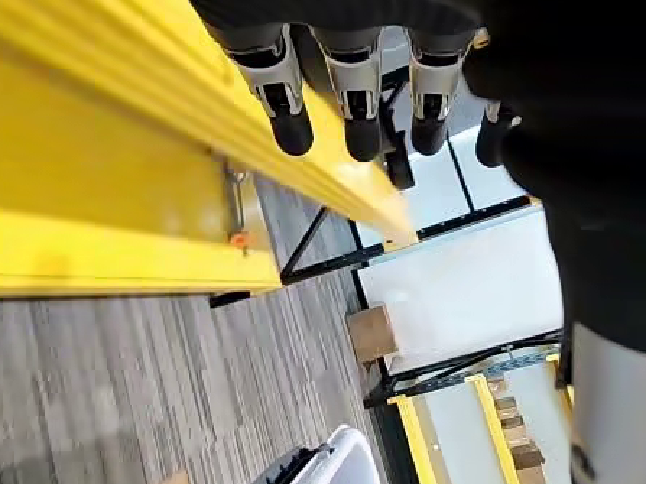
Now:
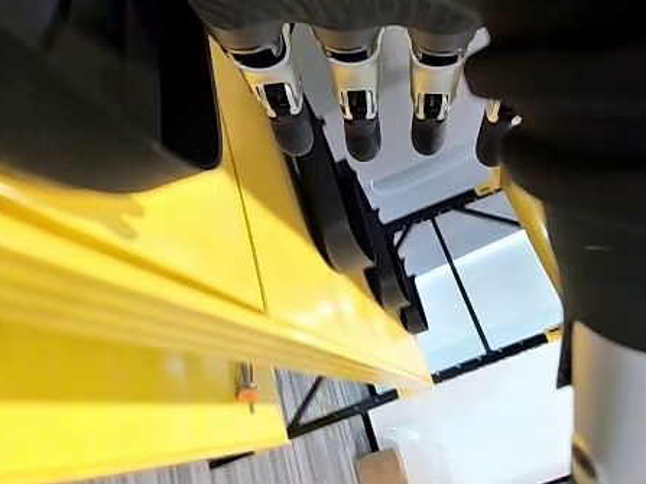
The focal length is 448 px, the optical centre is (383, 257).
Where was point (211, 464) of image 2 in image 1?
[211, 302]
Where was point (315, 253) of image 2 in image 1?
hidden
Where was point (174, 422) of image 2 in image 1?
[168, 252]
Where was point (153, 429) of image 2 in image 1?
[149, 256]
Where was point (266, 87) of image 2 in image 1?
on the gripper
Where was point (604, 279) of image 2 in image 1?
on the gripper
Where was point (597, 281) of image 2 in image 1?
on the gripper
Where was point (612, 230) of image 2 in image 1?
on the gripper
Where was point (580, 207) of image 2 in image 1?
on the gripper
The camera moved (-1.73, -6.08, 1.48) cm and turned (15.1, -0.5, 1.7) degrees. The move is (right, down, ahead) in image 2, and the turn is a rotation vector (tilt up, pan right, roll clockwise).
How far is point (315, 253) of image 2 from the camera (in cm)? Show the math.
Match in image 1: hidden, so can't triangulate
Depth ≈ 44.2 cm
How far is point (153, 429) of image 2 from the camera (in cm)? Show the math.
Match in image 1: (149, 256)
Lens distortion: small
Corrected for the turn = (149, 256) rotated by (-15.1, 0.5, -1.7) degrees = (147, 384)
Disparity in y = 384 - 429 = -45 px
Pixels from centre = 384 - 257 = 127 px
Depth = (focal length · move down - pixels from centre · move ahead) / disparity = (448 · (-6.08) - 127 · 1.48) / (-45) = (-2723.84 - 187.96) / (-45) = -2911.8 / (-45) = 64.7 cm
